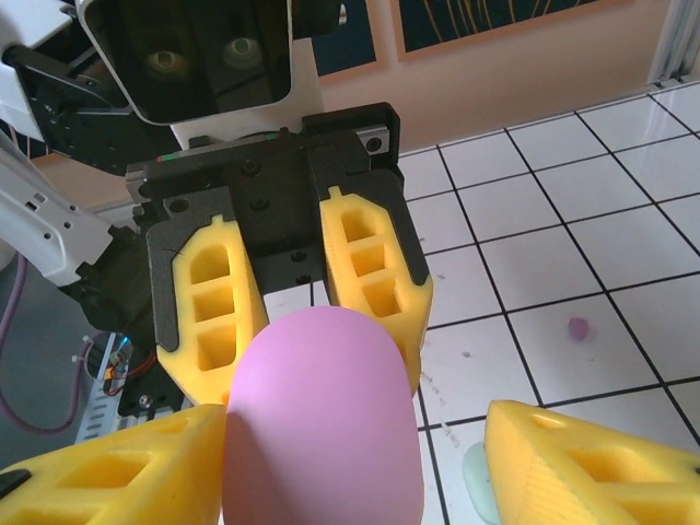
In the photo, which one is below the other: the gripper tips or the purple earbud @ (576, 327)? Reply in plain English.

In the photo, the gripper tips are below the purple earbud @ (576, 327).

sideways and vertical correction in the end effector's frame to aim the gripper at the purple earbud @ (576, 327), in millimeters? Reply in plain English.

It's 210 millimetres right and 157 millimetres down in the gripper's frame.

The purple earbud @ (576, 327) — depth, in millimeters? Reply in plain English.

The depth is 402 millimetres.

